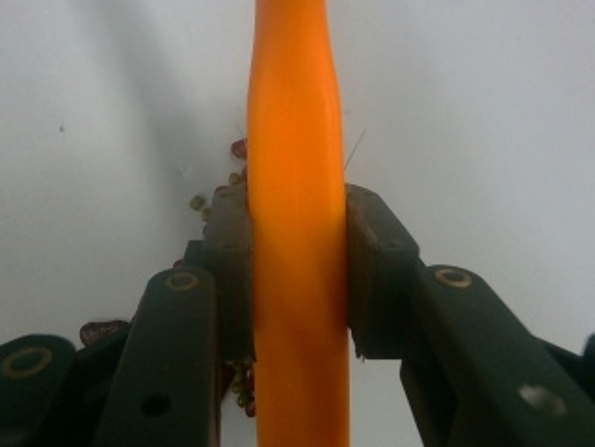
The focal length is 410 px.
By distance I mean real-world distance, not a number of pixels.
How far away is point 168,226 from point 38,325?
2.16 inches

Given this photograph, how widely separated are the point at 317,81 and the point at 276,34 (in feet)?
0.041

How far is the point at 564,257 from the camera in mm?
208

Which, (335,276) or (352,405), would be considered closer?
(335,276)

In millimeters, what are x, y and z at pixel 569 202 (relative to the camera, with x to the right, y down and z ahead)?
(136, -11, 214)

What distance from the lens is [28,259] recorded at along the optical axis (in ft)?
0.429

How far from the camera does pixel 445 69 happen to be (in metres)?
0.199

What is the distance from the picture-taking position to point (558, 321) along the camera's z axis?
0.201 metres

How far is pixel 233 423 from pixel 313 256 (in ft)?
0.306

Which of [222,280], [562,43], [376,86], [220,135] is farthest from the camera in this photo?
[562,43]

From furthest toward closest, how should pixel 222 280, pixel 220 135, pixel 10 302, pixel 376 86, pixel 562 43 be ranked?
pixel 562 43, pixel 376 86, pixel 220 135, pixel 10 302, pixel 222 280

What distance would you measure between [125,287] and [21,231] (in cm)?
4.0

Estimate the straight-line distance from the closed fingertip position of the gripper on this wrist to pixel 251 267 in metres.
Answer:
0.035

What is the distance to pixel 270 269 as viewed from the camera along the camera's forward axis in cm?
8.6

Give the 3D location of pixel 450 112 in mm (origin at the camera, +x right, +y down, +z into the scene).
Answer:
(72, -52, 197)

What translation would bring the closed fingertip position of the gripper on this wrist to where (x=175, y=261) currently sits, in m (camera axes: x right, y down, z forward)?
(-0.044, 0.008, 0.033)

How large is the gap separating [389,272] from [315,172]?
0.082 ft

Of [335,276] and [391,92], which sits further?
[391,92]

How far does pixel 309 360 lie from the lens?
0.283 feet

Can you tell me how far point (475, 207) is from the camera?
0.637 feet

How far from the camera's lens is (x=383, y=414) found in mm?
166

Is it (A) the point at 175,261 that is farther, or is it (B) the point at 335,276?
(A) the point at 175,261

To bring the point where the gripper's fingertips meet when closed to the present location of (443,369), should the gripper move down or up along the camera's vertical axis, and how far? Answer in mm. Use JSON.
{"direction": "down", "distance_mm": 18}

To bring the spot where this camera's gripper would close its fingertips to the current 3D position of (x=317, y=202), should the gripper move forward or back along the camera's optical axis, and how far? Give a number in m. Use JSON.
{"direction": "back", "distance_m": 0.027}

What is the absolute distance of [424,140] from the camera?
19.0 centimetres

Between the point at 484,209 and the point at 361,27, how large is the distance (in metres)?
0.102

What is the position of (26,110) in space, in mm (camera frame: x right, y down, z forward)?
(-97, -40, 136)
